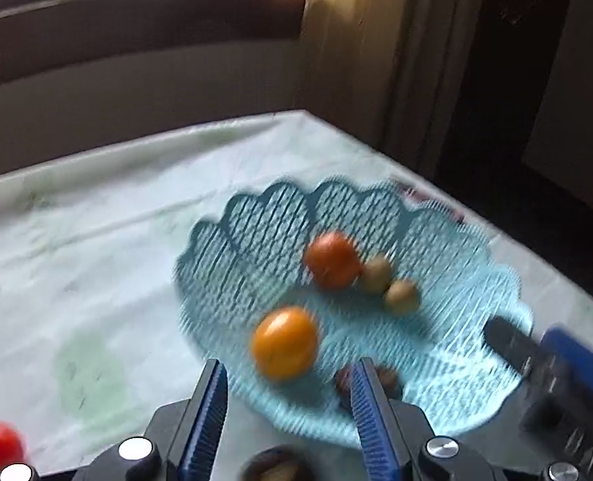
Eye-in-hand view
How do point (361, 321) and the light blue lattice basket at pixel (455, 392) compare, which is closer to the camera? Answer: light blue lattice basket at pixel (455, 392)
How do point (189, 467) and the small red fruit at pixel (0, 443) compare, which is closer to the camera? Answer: point (189, 467)
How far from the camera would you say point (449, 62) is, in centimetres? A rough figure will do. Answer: 92
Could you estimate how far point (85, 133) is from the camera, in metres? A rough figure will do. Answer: 0.64
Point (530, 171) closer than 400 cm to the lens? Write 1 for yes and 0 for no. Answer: 1
